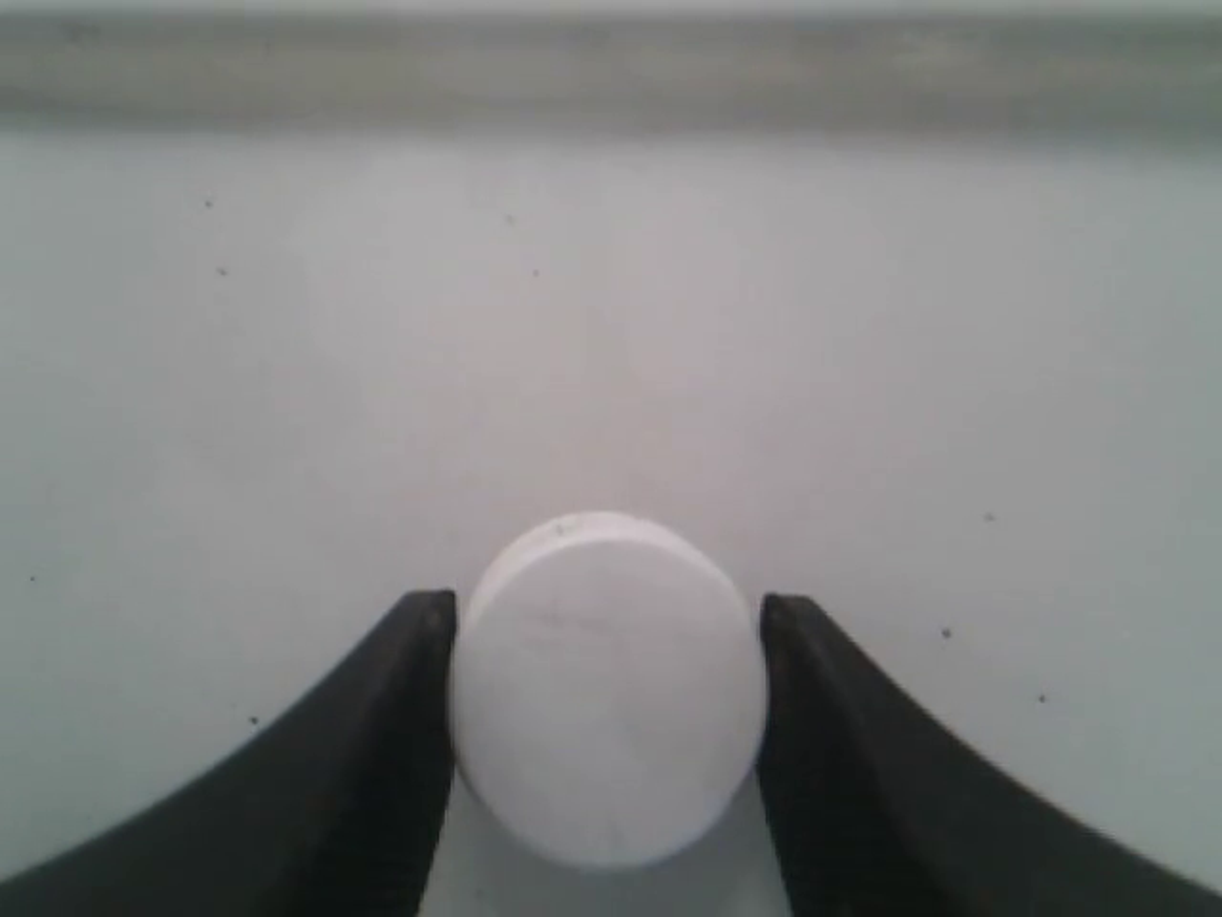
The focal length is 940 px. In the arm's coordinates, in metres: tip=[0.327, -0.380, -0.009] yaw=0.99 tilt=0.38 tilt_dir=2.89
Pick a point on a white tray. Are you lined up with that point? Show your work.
White tray: at (611, 287)
Going straight down, the gripper lands at: (636, 630)
Gap right in the image ≈ -0.005 m
Gap up in the image ≈ 0.052 m
Image right, in the arm's axes = (cos(yaw), sin(yaw)) = (cos(0.99), sin(0.99)) = (0.549, 0.836)
Image up, in the arm's axes = (-sin(yaw), cos(yaw)) = (-0.836, 0.549)
Move = gap right × image right + gap up × image up = -0.005 × (0.549, 0.836) + 0.052 × (-0.836, 0.549) = (-0.046, 0.024) m
Goal = tip + move = (0.327, -0.380) + (-0.046, 0.024) = (0.281, -0.356) m
Distance to move = √((-0.046)² + 0.024²) = 0.052 m
Lined up (within 0.02 m)? 0.052 ≥ 0.02, so no
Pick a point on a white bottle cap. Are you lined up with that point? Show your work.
White bottle cap: at (608, 707)
Going straight down, the gripper lands at: (636, 630)
Gap right in the image ≈ 0.000 m
Gap up in the image ≈ 0.001 m
Image right, in the arm's axes = (cos(yaw), sin(yaw)) = (cos(0.99), sin(0.99)) = (0.549, 0.836)
Image up, in the arm's axes = (-sin(yaw), cos(yaw)) = (-0.836, 0.549)
Move = gap right × image right + gap up × image up = 0.000 × (0.549, 0.836) + 0.001 × (-0.836, 0.549) = (-0.001, 0.001) m
Goal = tip + move = (0.327, -0.380) + (-0.001, 0.001) = (0.326, -0.379) m
Distance to move = √((-0.001)² + 0.001²) = 0.001 m
Lined up (within 0.02 m)? 0.001 < 0.02, so yes
